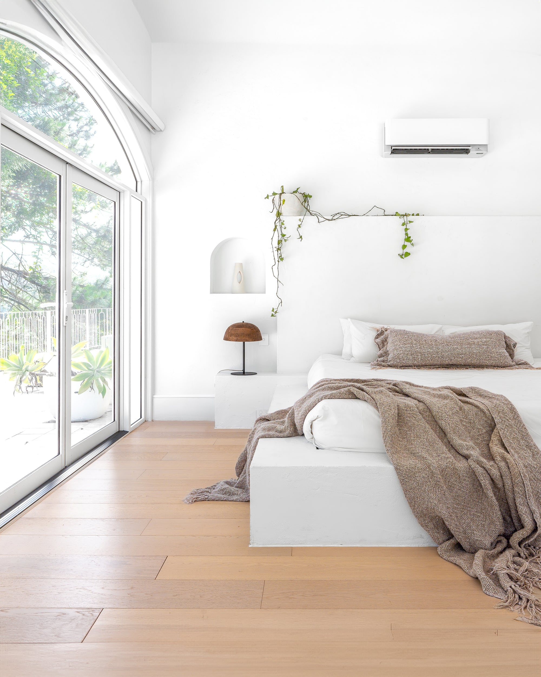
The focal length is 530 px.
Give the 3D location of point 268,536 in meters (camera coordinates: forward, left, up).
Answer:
(2.16, 0.01, -0.81)

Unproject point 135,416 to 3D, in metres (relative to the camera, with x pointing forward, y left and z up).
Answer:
(4.35, 1.11, -0.65)

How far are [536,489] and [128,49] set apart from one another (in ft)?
11.9

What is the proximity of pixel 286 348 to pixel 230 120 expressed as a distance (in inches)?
76.8

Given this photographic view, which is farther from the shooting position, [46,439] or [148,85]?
[148,85]

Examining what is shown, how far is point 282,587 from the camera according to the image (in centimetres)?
183

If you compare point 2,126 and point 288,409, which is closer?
point 2,126

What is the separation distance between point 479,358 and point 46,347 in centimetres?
267

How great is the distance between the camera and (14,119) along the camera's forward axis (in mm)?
2408

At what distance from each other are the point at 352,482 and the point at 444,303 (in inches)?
97.9

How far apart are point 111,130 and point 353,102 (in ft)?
6.41

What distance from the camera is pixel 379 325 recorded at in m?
4.01

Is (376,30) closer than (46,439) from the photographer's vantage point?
No

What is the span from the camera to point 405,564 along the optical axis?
200 cm

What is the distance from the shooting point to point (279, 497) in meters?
2.14

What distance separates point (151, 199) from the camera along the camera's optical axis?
4402mm

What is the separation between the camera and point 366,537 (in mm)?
2158

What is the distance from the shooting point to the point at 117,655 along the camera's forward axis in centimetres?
147

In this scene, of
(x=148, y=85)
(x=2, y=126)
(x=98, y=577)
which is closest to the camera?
(x=98, y=577)

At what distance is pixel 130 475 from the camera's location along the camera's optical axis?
3.04m

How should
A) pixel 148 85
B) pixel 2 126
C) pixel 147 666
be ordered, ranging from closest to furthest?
pixel 147 666
pixel 2 126
pixel 148 85

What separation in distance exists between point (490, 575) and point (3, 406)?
2.22 meters

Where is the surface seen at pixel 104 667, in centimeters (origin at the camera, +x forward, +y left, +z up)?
(142, 45, -88)
